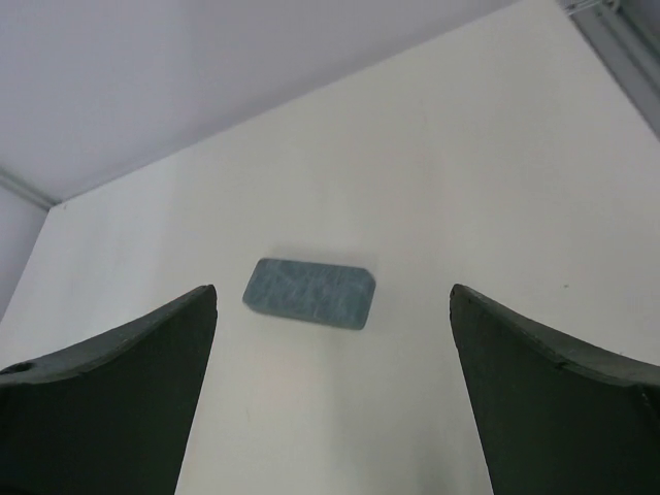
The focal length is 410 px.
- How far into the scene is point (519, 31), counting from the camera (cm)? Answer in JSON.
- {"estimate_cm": 57.5}
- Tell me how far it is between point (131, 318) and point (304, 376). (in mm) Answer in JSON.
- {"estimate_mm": 333}
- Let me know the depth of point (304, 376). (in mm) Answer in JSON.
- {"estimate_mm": 450}
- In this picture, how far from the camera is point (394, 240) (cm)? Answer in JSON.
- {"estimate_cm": 48.7}
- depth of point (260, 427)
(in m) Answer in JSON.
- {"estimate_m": 0.443}
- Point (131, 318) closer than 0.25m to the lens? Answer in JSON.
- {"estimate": false}
